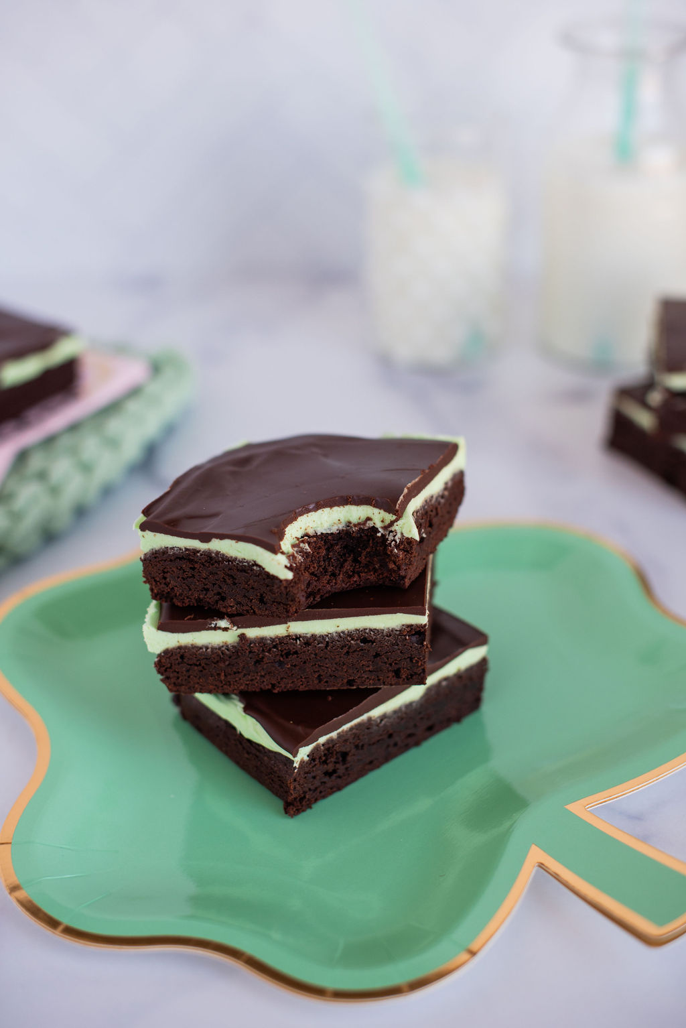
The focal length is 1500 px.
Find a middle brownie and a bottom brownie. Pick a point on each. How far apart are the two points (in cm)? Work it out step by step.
Middle brownie: at (297, 643), depth ≈ 33.8 cm
Bottom brownie: at (343, 720), depth ≈ 33.6 cm
Offset across the image ≈ 2.0 cm
Depth offset = 33.8 − 33.6 = 0.2 cm
Straight-line distance = √(offset across the image² + depth offset²) = √(2.0² + 0.2²) = 2.0 cm
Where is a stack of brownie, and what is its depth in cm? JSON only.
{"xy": [309, 606], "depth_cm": 33.7}
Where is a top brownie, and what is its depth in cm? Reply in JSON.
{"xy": [300, 521], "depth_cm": 32.9}
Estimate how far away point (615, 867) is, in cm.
30.4
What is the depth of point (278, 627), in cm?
33.6
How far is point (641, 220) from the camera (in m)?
0.493
